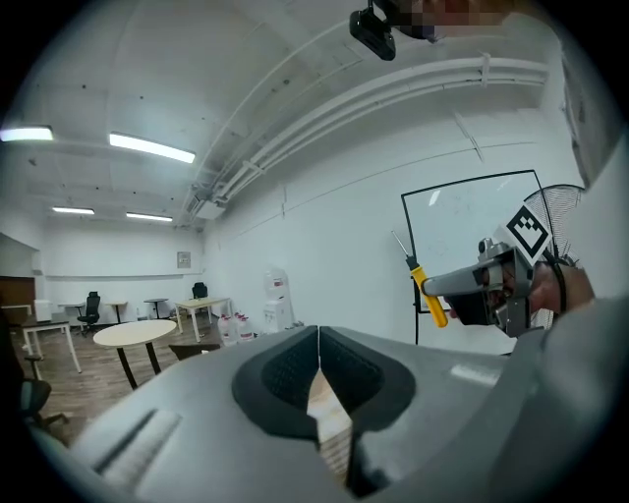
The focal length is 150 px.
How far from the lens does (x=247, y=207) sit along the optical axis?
273.7 centimetres

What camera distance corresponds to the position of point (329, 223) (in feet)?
5.565

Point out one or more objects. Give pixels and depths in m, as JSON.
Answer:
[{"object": "screwdriver", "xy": [433, 307], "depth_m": 0.155}]

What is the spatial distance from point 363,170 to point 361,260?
3.233 ft

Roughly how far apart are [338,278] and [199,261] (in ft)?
16.822

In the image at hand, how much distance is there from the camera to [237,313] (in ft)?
8.484

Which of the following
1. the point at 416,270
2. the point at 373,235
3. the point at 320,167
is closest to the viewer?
the point at 416,270

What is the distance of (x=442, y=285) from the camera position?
14.6cm

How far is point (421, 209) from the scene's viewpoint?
0.901 metres

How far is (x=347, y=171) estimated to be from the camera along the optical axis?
1.563 m

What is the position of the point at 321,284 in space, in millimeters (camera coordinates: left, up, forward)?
(-74, -389, 1757)

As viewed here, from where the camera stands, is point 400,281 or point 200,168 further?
point 200,168

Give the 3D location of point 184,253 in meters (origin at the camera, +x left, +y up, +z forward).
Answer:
(4.388, -0.056, 3.997)

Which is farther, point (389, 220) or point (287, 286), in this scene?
point (287, 286)

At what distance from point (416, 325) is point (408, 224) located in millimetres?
747

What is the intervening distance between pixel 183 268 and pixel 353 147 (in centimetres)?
567.7

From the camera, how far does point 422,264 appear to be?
0.903m

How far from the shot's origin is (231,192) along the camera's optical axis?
2341mm
